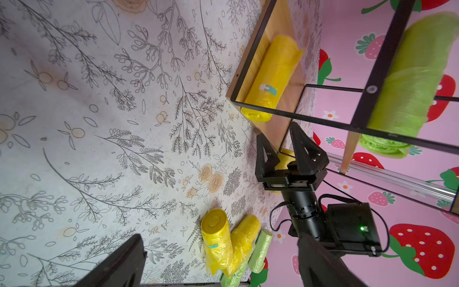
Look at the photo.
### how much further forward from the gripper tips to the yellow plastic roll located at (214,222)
Roughly 136 mm ahead of the tips.

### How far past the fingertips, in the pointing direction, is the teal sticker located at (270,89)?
Roughly 201 mm.

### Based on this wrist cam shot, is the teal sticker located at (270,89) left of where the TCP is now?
no

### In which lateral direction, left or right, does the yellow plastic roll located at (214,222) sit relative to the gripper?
I'm going with left.

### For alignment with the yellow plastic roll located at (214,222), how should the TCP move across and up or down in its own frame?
Move the gripper 17 mm left and 149 mm down.

